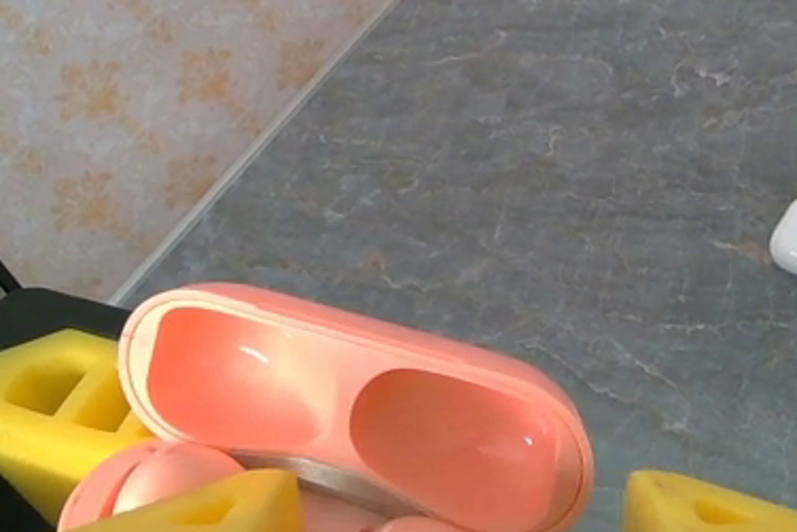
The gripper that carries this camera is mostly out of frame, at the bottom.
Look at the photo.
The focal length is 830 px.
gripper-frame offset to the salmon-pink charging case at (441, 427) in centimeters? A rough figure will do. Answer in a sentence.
Travel 0 centimetres to the left, 0 centimetres up and 1 centimetre forward.
